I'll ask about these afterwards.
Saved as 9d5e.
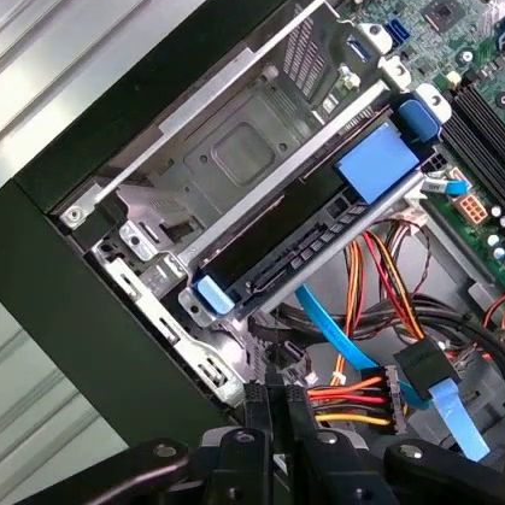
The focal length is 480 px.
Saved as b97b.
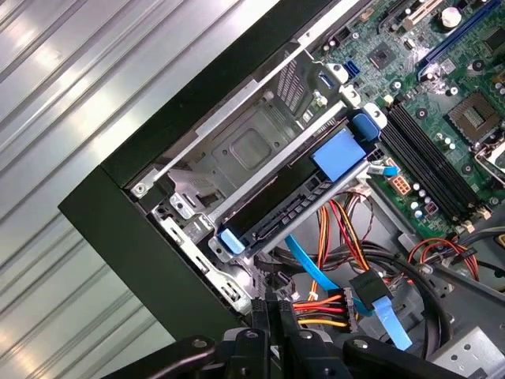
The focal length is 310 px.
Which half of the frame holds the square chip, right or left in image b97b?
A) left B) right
B)
